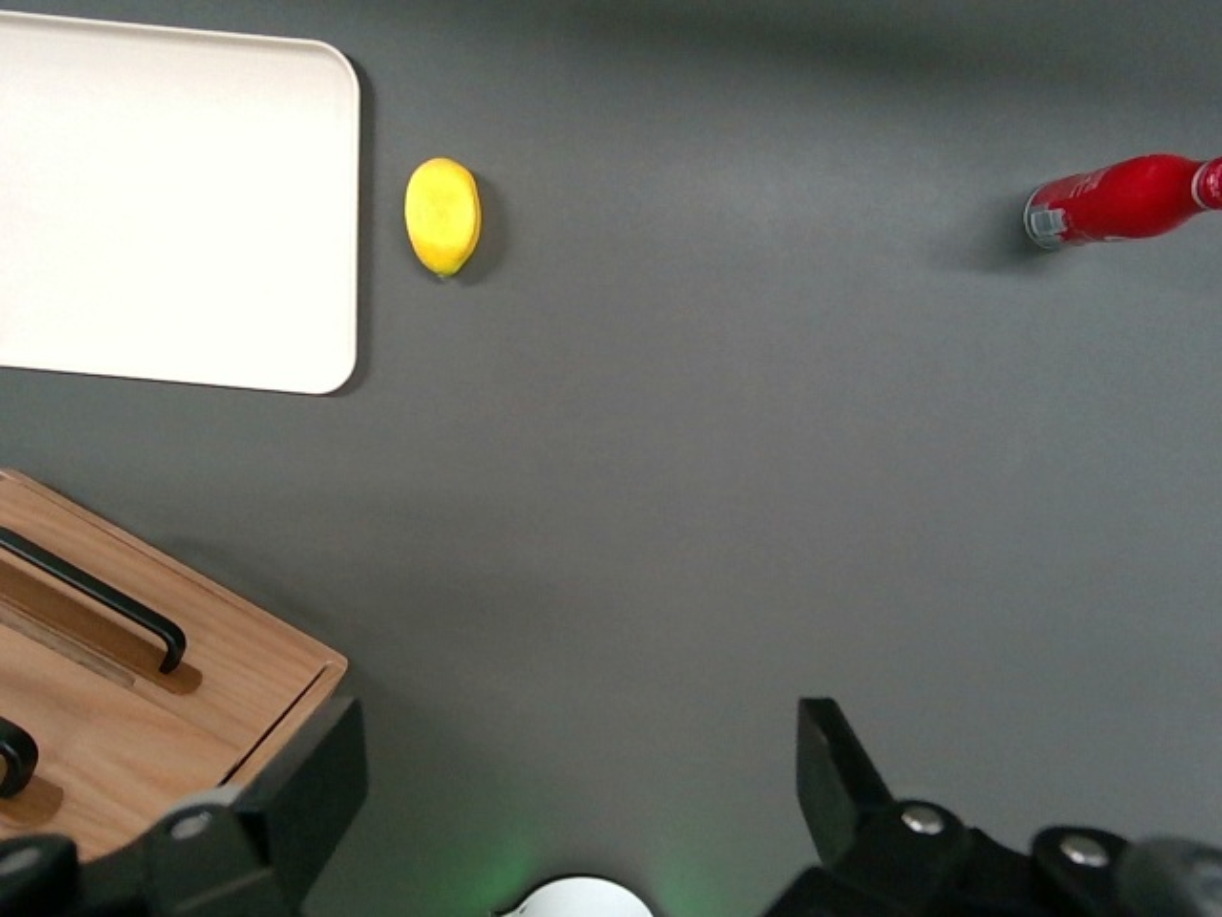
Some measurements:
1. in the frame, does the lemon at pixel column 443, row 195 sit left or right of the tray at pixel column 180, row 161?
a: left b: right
b: right
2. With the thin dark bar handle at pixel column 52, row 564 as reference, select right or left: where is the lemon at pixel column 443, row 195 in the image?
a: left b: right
b: right
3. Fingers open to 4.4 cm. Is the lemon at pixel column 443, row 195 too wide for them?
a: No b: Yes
b: Yes
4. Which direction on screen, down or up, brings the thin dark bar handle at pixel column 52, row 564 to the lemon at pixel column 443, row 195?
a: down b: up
b: up
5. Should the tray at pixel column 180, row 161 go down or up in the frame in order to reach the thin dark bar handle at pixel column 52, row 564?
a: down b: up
a: down
